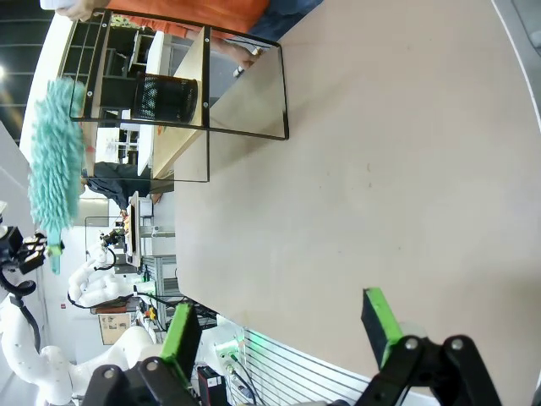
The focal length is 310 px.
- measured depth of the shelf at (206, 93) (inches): 17.5
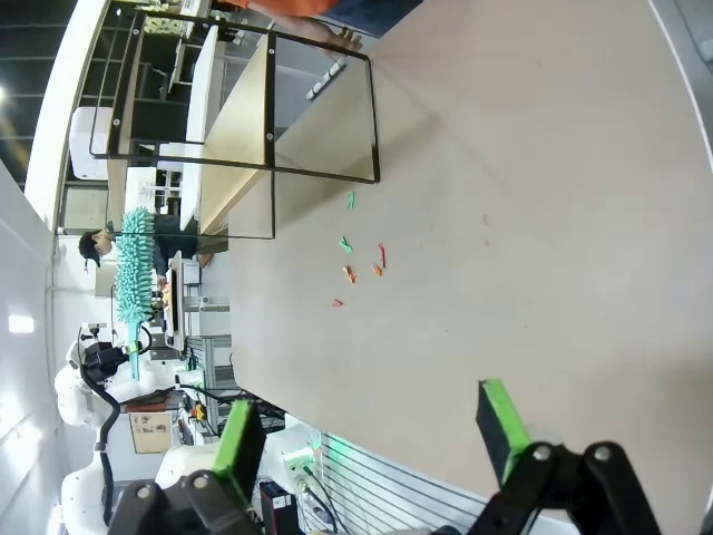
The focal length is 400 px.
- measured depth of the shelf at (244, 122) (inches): 20.2
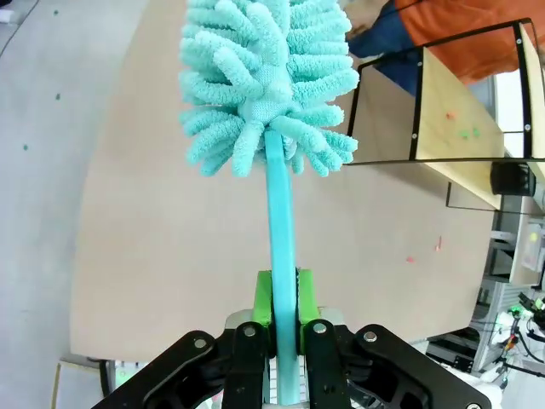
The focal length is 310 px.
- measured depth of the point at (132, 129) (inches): 15.0
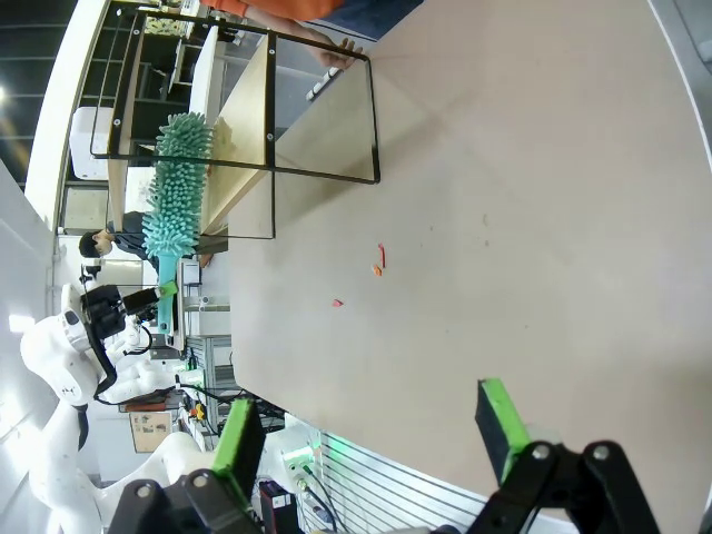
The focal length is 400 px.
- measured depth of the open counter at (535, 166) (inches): 12.8
